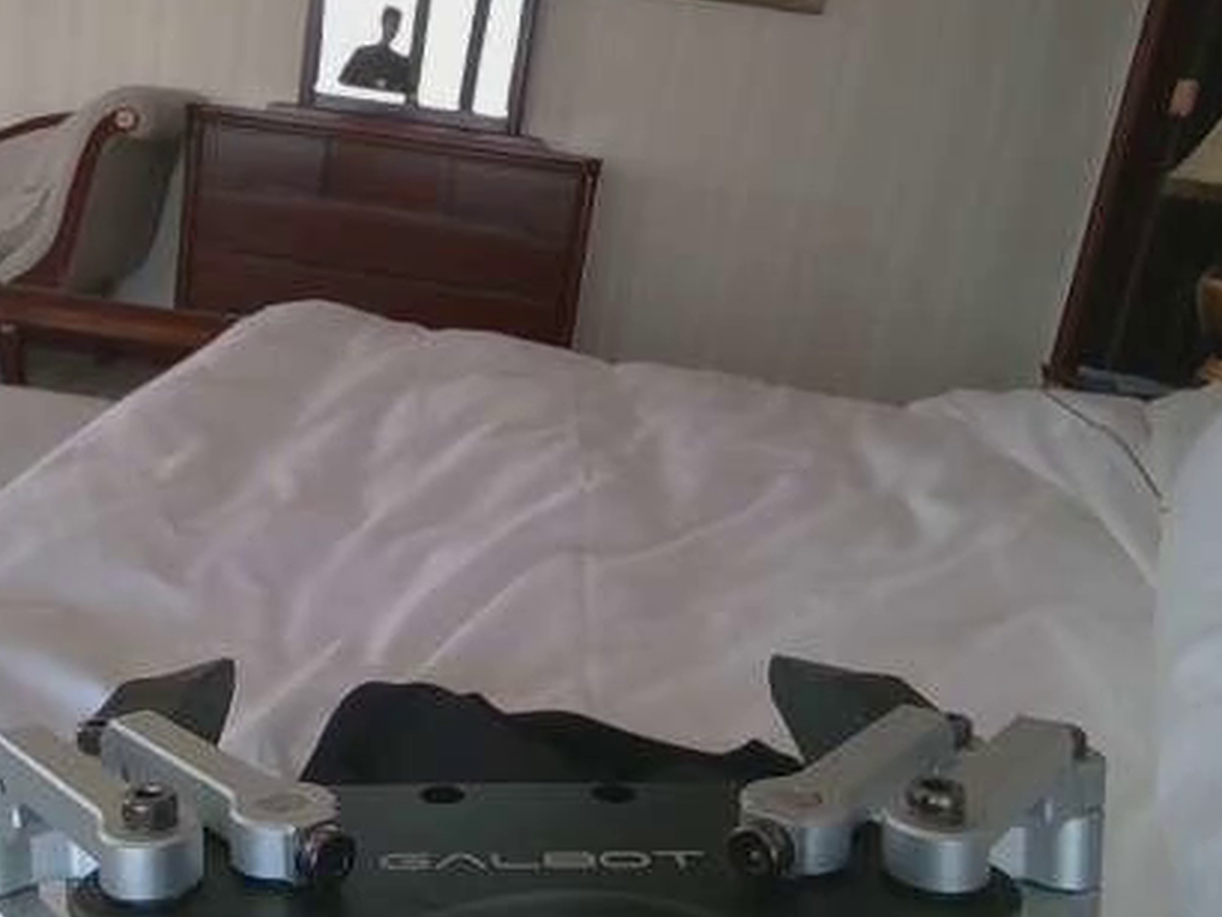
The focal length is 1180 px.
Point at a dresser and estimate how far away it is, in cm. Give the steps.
Location: (425, 225)
Edges: (185, 203), (586, 241)
Size in the image = √((586 − 185)² + (241 − 203)²) = 403 px
True size ≈ 111.5 cm
Distance = focal length × true size / size in the image = 1180 × 111.5 / 403 = 326.5 cm
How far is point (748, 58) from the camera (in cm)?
352.7
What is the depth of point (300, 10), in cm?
357.1
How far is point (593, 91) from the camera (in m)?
3.580
